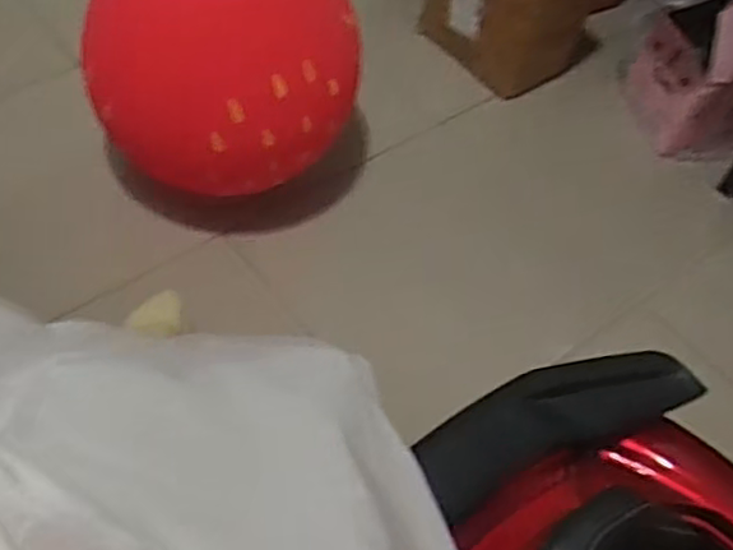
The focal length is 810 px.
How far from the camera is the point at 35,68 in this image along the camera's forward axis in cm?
150.7

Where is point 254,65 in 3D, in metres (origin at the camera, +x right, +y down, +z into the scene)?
(-0.156, -0.285, 1.125)

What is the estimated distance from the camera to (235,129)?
3.776ft

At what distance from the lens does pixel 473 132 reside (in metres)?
1.588

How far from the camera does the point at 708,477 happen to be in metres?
0.829

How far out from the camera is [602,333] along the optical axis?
156.3 centimetres

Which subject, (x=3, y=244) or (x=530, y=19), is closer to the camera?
(x=3, y=244)

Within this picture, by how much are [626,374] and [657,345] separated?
0.740 meters

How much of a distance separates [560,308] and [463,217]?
248mm

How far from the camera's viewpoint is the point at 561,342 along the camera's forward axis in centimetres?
157.8

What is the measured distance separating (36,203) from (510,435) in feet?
3.101

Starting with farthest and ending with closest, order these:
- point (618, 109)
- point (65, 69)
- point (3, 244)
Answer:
1. point (618, 109)
2. point (65, 69)
3. point (3, 244)

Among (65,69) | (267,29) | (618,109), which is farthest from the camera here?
(618,109)

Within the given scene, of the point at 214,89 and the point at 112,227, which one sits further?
the point at 112,227

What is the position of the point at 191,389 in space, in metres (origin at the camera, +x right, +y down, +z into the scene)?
(-0.116, 0.076, 0.526)

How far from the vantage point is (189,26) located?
1124 millimetres

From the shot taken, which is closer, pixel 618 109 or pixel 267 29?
pixel 267 29

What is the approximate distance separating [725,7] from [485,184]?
0.475 meters

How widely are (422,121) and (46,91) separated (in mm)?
709

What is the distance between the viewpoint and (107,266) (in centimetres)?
129.2

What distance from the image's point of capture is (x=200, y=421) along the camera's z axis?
499mm

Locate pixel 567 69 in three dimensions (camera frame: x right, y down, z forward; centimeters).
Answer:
(41.7, -42.8, 180.1)

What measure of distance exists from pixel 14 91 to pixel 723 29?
4.093 ft
